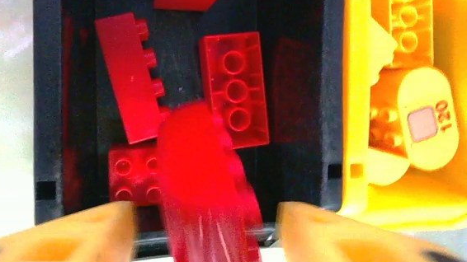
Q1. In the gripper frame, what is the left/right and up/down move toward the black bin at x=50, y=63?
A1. The gripper should go 2.2 inches to the left and 1.1 inches up.

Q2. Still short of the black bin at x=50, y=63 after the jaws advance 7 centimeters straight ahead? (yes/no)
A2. No

